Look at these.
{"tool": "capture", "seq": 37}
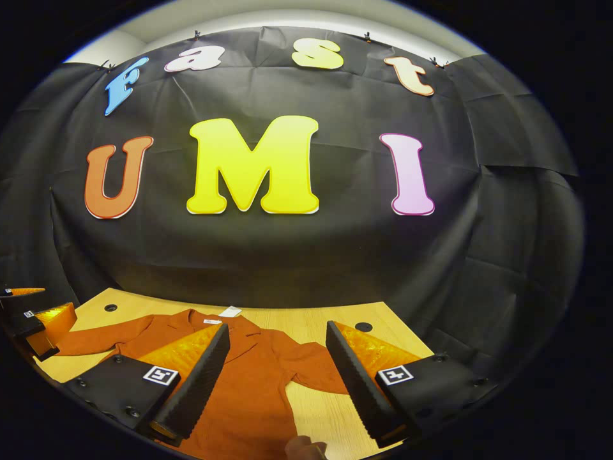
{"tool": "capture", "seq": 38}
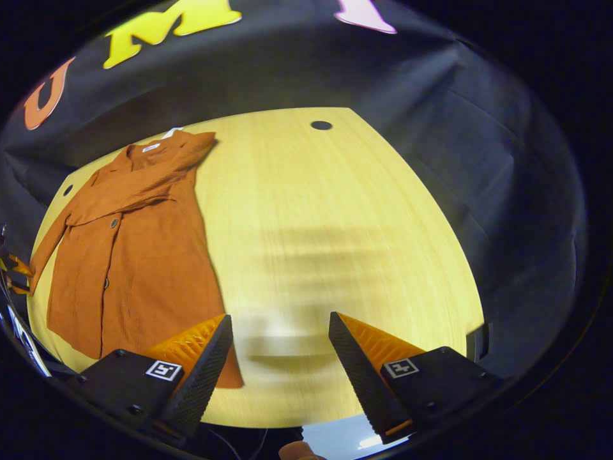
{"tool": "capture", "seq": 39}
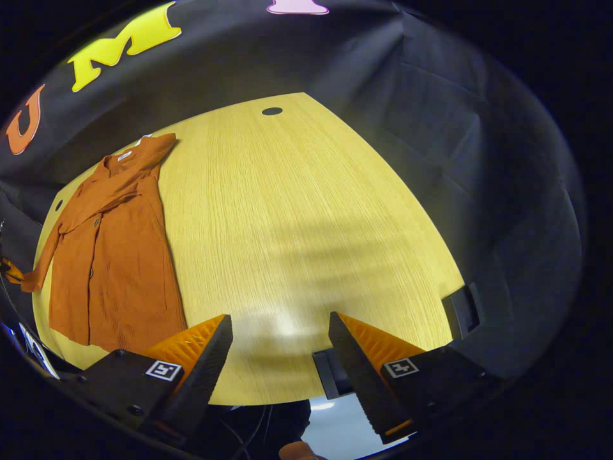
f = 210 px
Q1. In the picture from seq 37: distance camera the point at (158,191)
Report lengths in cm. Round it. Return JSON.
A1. {"value_cm": 45}

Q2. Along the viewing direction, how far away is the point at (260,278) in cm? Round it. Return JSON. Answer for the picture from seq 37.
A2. {"value_cm": 58}

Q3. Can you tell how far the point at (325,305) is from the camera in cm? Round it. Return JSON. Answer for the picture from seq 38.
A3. {"value_cm": 24}

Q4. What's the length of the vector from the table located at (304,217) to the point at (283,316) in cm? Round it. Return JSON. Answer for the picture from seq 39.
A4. {"value_cm": 15}

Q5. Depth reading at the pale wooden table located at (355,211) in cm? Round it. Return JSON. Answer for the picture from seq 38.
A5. {"value_cm": 33}

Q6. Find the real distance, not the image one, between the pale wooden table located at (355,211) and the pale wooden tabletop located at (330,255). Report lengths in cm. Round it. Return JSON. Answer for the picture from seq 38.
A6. {"value_cm": 10}

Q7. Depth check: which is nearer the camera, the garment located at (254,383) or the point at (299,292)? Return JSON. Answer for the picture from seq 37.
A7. {"value": "garment located at (254,383)"}

